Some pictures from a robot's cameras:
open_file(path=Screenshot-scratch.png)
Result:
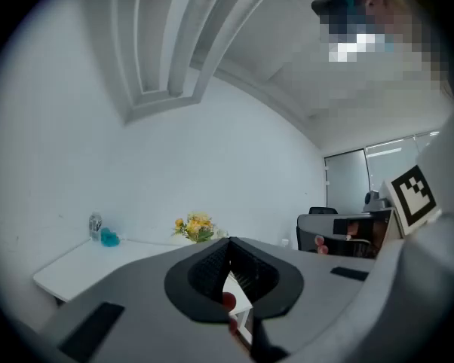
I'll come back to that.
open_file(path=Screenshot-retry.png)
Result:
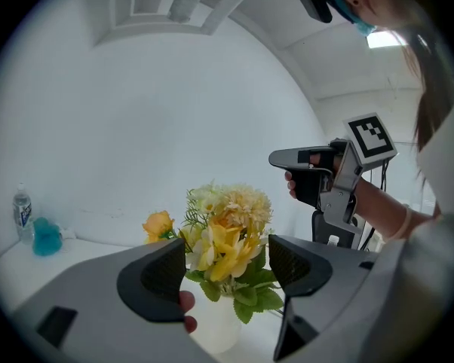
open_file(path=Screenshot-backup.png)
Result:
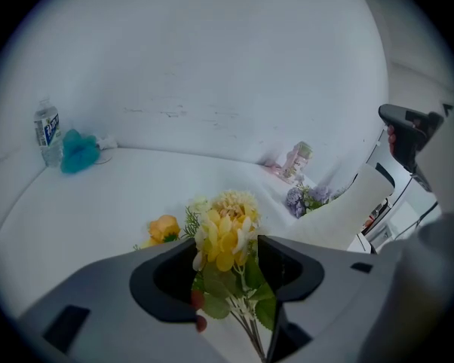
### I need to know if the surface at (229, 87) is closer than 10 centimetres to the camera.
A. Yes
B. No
B.

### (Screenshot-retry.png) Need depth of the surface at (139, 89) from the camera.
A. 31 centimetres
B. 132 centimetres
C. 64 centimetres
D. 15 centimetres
A.

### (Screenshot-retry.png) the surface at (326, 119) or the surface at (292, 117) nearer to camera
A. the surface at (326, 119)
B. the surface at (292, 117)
B.

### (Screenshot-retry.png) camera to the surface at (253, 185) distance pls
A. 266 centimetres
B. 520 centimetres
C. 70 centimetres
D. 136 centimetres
C.

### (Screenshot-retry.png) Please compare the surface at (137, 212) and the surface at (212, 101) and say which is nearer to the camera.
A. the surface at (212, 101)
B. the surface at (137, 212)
B.

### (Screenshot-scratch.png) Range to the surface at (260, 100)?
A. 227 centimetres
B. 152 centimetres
B.

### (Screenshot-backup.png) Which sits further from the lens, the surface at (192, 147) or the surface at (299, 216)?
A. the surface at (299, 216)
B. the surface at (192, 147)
B.

